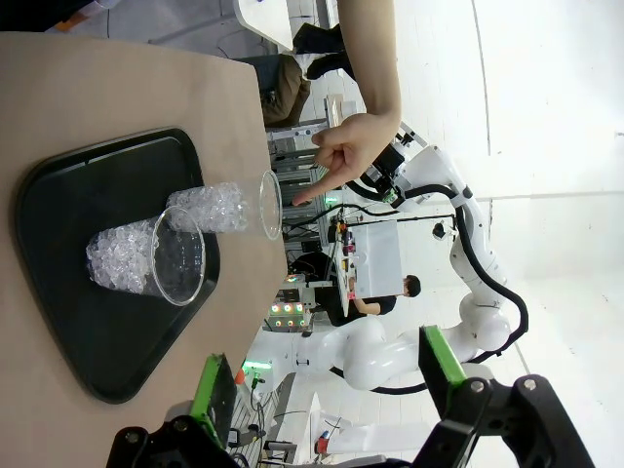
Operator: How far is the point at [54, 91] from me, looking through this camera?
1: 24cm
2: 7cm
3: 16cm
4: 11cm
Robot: 1
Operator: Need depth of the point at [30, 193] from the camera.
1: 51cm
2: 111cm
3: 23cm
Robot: 3
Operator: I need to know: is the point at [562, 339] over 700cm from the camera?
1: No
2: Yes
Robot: 1
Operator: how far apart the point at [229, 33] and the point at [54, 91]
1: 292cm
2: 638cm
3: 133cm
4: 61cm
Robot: 1
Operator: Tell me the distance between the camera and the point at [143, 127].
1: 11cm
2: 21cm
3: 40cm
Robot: 3
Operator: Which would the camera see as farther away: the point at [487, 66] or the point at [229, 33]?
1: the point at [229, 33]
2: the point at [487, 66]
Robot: 2
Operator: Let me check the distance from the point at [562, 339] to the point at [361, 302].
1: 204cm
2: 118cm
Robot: 1
